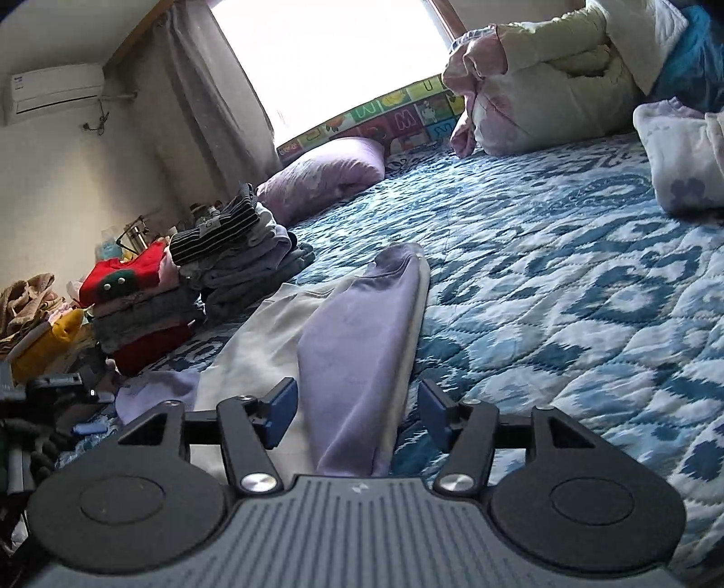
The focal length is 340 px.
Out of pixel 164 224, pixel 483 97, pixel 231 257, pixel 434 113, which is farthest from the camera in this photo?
pixel 164 224

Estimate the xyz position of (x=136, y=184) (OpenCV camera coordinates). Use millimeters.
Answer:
(-1552, -851, 1877)

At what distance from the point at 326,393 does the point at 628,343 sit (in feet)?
0.71

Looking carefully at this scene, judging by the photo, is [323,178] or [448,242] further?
[323,178]

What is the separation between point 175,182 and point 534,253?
2.52 metres

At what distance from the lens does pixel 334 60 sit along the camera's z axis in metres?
1.56

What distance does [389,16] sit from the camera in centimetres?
137.3

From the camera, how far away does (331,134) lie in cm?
173.9

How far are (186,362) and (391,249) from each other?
14.23 inches

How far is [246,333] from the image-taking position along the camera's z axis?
1.388ft

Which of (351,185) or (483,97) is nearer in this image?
(483,97)

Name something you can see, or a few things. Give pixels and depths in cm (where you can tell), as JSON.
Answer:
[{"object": "folded flowered cloth", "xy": [683, 158]}, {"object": "bundled duvet", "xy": [543, 91], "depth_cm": 62.5}, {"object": "purple pillow", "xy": [326, 177], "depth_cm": 132.7}]

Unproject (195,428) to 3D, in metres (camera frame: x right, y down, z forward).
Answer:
(-0.045, 0.034, 0.080)

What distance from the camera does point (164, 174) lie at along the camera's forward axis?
2.10 m

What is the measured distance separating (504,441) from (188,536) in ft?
0.26

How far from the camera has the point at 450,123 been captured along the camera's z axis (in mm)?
1582

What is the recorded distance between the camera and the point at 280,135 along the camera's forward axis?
1.83 metres

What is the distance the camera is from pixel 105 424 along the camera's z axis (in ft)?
1.36
